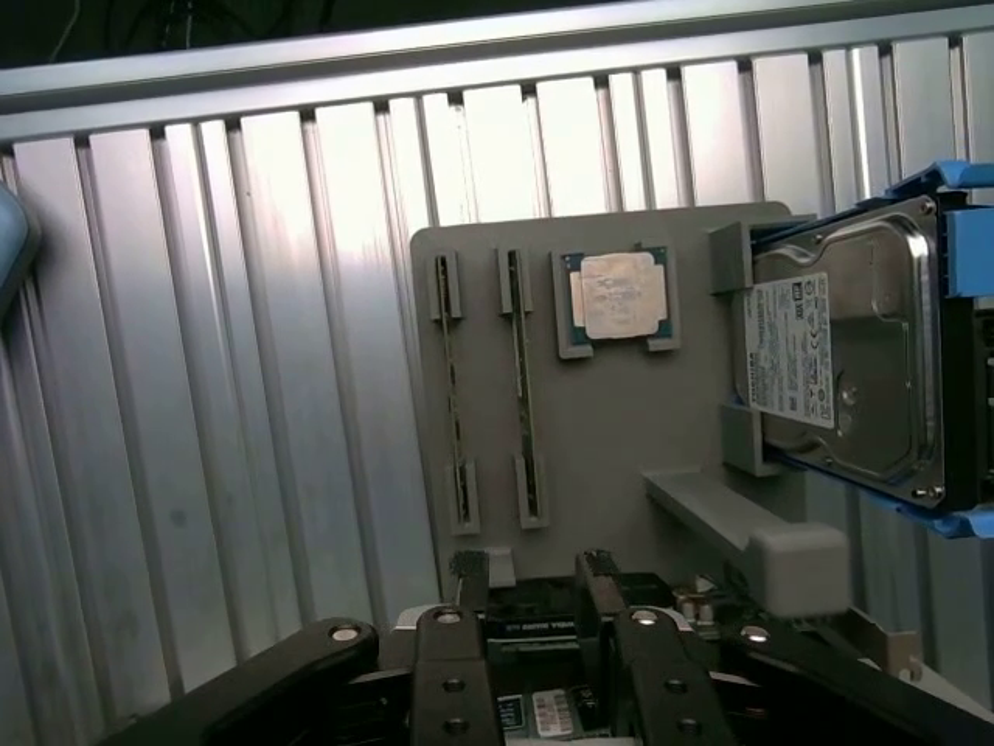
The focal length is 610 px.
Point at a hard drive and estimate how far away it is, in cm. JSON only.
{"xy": [861, 364], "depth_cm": 21.8}
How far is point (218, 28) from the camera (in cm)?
110.8
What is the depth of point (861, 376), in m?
0.219
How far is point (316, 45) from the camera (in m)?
0.321
